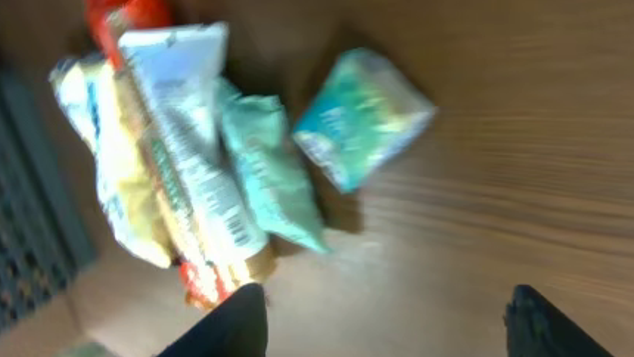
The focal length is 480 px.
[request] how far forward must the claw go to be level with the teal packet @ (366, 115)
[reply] It's 6.3 in.
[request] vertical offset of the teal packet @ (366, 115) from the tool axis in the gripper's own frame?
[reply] Move 1.0 in down.
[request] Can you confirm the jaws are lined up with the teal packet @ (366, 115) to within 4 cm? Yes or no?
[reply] Yes
